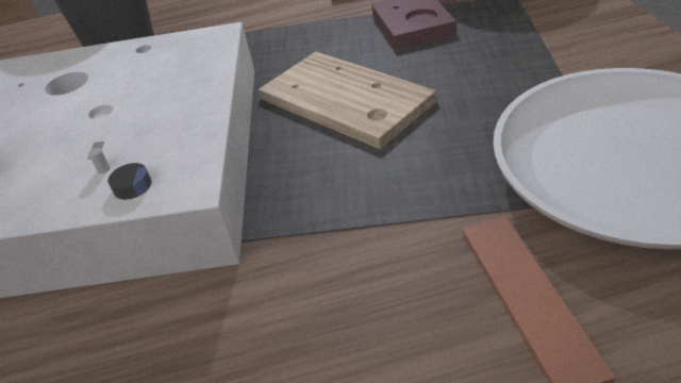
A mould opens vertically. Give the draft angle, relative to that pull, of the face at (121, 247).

0°

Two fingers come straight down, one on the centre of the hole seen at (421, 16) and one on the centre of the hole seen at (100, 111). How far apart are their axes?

25 cm

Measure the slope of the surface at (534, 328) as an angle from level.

0°

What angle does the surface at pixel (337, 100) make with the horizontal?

0°

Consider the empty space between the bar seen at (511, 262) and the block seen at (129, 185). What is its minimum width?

12 cm

